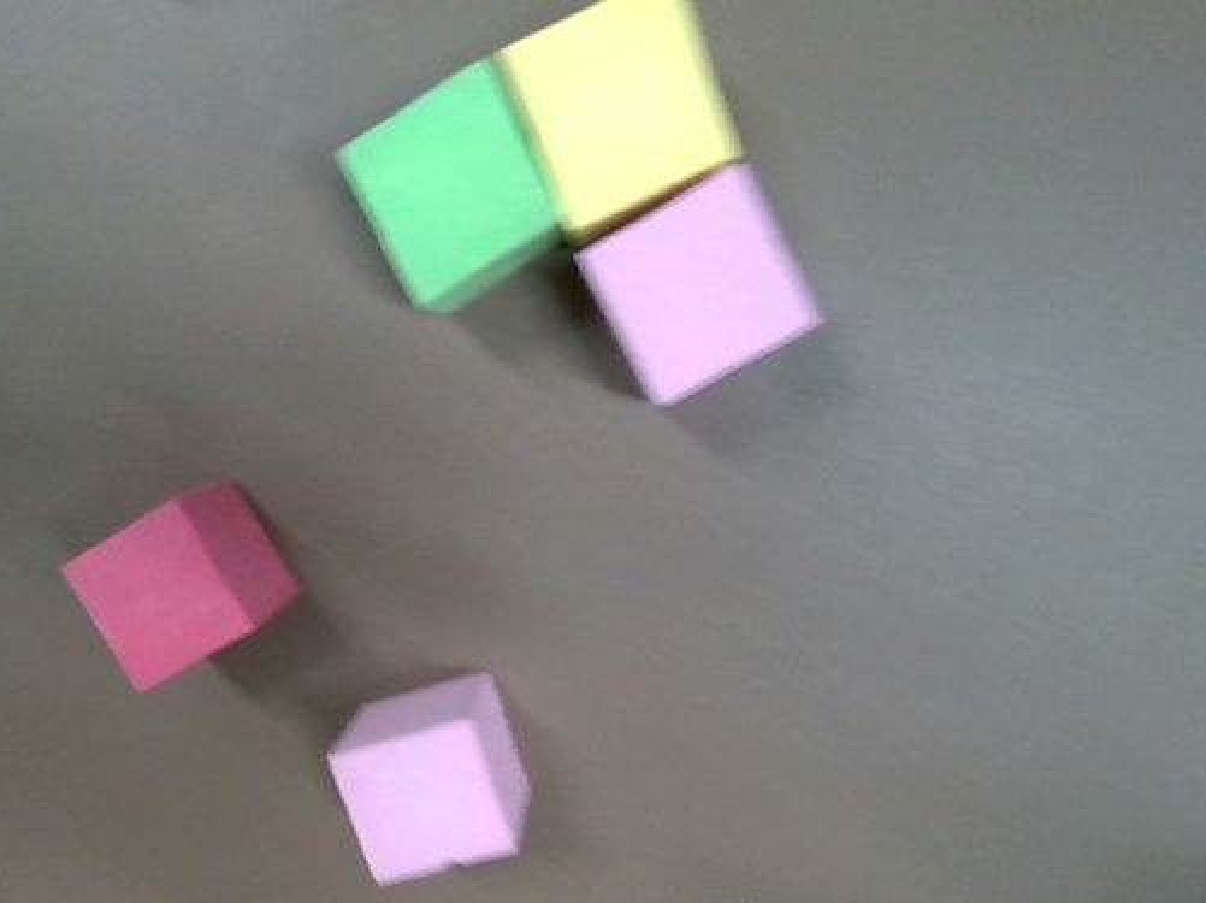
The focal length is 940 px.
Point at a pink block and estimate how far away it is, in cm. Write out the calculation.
Pixel: (193, 576)
Edge pixels: (102, 632), (264, 533)
Span in pixels = sqrt((264 - 102)^2 + (632 - 533)^2) = 190 px
Physical span: about 7.9 cm
Distance = focal length * physical span / span in pixels = 940 * 7.9 / 190 = 39.1 cm
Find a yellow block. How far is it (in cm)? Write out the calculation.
Pixel: (617, 90)
Edge pixels: (538, 143), (712, 74)
Span in pixels = sqrt((712 - 538)^2 + (143 - 74)^2) = 187 px
Physical span: about 6.1 cm
Distance = focal length * physical span / span in pixels = 940 * 6.1 / 187 = 30.7 cm
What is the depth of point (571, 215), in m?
0.318
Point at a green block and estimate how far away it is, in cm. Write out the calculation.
Pixel: (446, 179)
Edge pixels: (377, 232), (530, 151)
Span in pixels = sqrt((530 - 377)^2 + (232 - 151)^2) = 173 px
Physical span: about 5.9 cm
Distance = focal length * physical span / span in pixels = 940 * 5.9 / 173 = 32.1 cm
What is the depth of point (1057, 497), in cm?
37.3
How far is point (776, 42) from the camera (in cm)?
34.9
